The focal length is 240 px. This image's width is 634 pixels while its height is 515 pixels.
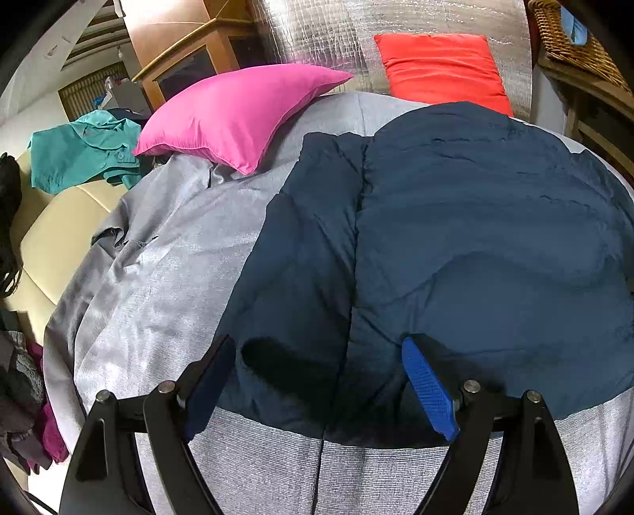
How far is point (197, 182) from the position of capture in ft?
1.353

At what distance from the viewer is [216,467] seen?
0.391 ft

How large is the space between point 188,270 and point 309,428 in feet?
0.709

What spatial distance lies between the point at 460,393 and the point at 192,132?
0.447 meters

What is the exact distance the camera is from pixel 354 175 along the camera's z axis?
181 millimetres

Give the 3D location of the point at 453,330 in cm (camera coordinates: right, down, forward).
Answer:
(6.4, 2.8, 9.9)

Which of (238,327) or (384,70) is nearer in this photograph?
(238,327)

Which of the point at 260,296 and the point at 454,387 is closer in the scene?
the point at 454,387

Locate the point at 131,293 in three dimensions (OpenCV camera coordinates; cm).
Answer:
(-25.0, 3.1, 25.7)

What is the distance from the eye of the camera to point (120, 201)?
0.376m

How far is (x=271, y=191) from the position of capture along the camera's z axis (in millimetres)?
316

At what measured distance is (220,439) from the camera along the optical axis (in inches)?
5.27

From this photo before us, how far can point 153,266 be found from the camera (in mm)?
289

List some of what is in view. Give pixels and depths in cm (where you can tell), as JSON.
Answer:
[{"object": "grey bedsheet", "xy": [166, 277], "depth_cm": 25.2}, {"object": "pink pillow", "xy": [237, 115], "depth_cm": 30.5}, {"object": "navy padded jacket", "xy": [455, 237]}, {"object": "silver quilted panel", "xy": [337, 31]}, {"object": "red pillow", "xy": [440, 67]}, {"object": "teal shirt", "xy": [83, 150]}]

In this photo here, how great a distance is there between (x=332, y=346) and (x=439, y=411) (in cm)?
6.4

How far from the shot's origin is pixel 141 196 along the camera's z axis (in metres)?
0.383

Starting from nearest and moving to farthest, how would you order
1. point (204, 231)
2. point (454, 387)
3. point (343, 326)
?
1. point (454, 387)
2. point (343, 326)
3. point (204, 231)
